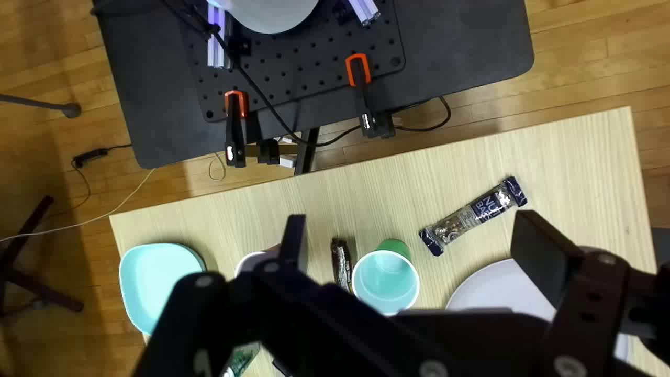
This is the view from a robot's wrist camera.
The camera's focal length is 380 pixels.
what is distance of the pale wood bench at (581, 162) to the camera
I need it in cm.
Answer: It's about 55.9 cm away.
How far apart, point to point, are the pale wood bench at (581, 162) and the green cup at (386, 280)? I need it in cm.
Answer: Around 34.0 cm, point to point.
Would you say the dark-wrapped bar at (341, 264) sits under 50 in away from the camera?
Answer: yes
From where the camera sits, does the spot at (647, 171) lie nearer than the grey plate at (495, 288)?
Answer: no
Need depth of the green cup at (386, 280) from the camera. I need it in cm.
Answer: Estimated at 62.0 cm.
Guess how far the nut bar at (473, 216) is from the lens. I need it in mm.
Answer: It's roughly 590 mm from the lens.
